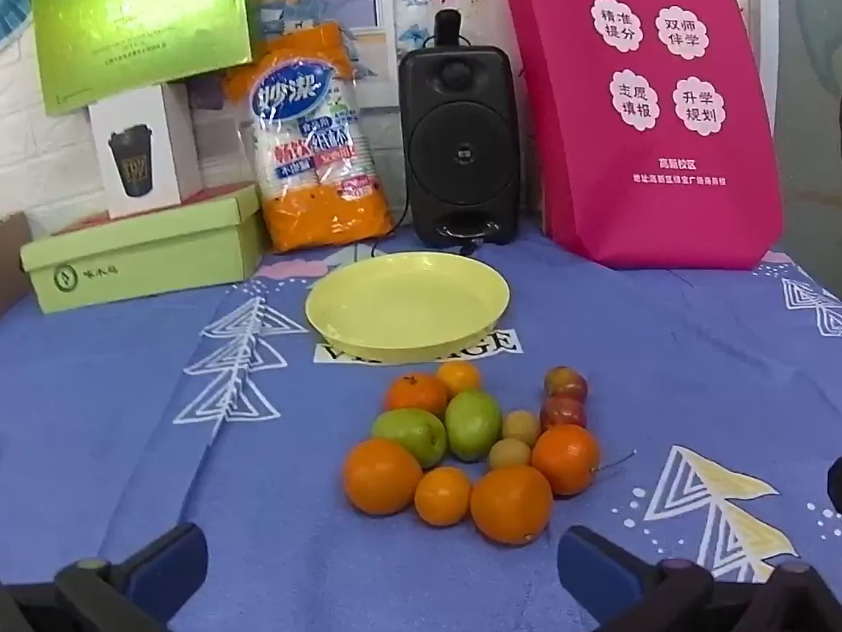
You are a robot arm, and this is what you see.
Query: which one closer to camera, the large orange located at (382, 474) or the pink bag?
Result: the large orange
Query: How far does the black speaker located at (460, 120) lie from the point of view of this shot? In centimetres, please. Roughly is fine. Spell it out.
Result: fifty-three centimetres
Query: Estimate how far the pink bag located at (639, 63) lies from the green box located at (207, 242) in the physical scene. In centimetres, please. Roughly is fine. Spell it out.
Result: fifty-three centimetres
